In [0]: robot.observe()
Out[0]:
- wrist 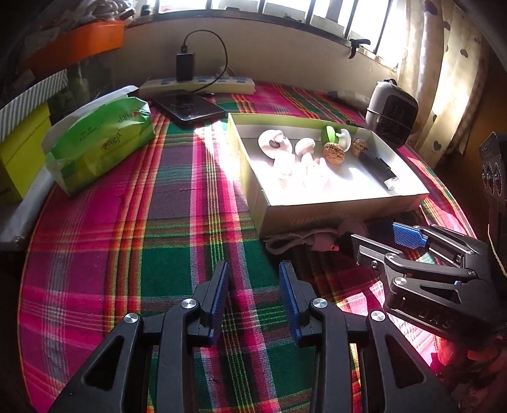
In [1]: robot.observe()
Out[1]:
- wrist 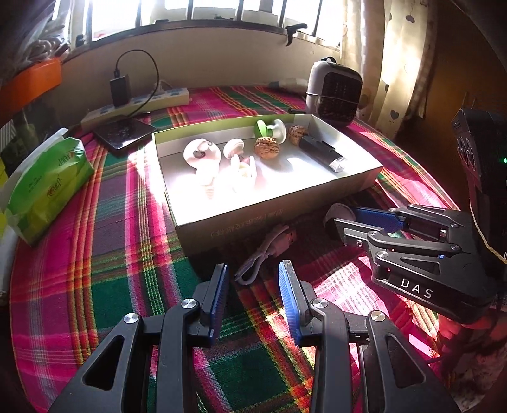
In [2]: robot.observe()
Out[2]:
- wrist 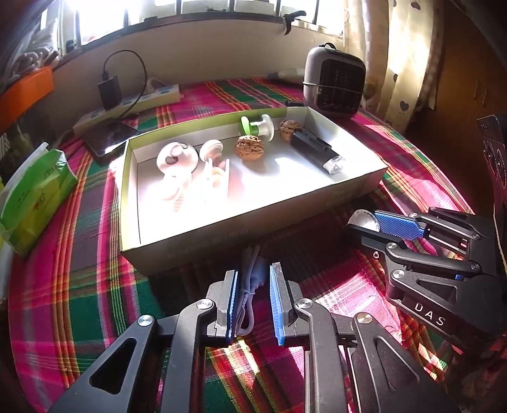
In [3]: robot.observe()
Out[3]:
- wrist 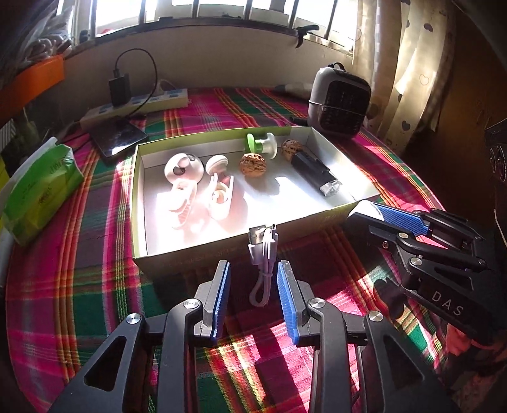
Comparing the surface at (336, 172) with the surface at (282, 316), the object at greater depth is the surface at (336, 172).
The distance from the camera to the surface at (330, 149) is 24.1 centimetres.
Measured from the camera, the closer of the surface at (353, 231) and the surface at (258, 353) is the surface at (258, 353).
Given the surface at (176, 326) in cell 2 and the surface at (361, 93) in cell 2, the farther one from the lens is the surface at (361, 93) in cell 2.
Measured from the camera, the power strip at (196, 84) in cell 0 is 32.6 centimetres away.
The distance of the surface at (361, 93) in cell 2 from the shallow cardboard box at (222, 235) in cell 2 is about 35.3 centimetres.
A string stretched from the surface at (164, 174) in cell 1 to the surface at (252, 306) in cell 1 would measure 15.7 centimetres.
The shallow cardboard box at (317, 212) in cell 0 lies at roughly 13.5 centimetres from the camera.
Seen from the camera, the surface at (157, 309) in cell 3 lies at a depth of 12.0 centimetres.
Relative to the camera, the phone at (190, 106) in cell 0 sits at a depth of 26.6 centimetres.
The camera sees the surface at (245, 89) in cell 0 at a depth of 35.1 centimetres.
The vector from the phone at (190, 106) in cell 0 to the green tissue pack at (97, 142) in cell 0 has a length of 16.7 centimetres.
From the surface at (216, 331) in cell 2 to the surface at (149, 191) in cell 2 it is 14.9 centimetres.
